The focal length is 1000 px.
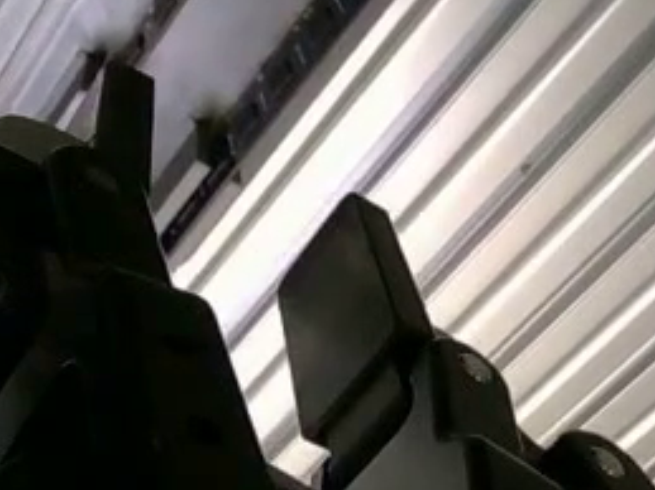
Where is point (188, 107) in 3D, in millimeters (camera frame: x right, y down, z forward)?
(-39, -38, 276)

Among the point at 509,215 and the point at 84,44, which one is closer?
the point at 84,44

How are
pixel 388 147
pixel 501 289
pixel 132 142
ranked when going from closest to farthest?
pixel 132 142
pixel 388 147
pixel 501 289

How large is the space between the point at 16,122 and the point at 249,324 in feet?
0.680

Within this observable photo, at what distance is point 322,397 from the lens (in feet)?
0.453

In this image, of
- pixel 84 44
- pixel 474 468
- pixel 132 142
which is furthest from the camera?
pixel 84 44

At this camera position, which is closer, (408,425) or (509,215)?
(408,425)

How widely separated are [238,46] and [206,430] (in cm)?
20.0

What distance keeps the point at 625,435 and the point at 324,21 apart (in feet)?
0.645

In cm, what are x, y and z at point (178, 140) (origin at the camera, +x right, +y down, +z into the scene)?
(-4.2, -3.0, 28.1)

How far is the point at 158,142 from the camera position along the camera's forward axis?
0.280 m

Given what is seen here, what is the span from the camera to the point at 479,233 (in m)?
0.318

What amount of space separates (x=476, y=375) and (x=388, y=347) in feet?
0.038

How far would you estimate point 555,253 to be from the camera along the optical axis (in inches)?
12.74

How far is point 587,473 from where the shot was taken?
0.385 feet

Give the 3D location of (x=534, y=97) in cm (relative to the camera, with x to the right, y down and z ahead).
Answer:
(5.9, -4.3, 29.5)

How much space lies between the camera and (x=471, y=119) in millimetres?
297

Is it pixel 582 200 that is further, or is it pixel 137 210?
pixel 582 200

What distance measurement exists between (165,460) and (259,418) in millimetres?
276

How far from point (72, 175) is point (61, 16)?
160 mm

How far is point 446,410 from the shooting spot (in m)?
0.114

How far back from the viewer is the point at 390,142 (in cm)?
29.8

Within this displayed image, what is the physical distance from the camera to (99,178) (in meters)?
0.115
